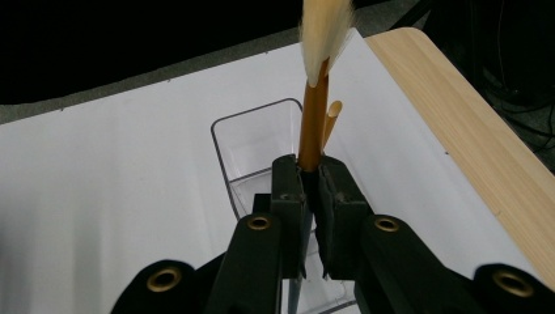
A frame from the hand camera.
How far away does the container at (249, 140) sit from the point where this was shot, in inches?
7.9 in.
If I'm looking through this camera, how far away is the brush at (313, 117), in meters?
0.093 m.
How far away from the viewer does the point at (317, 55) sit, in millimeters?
83 mm.
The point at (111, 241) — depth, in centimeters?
25.3 cm.
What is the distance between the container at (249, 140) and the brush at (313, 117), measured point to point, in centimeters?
11.2 cm.
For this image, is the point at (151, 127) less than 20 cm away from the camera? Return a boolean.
False
